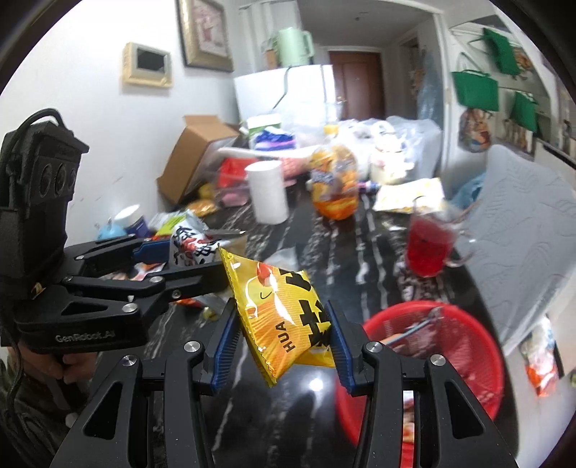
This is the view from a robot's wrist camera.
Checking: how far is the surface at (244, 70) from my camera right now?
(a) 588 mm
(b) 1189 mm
b
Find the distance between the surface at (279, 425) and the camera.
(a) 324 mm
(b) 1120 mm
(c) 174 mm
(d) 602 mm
c
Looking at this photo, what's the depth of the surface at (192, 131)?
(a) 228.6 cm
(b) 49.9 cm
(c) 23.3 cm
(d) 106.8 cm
b
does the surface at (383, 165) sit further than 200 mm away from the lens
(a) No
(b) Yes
b
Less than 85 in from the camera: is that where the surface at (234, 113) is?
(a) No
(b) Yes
b
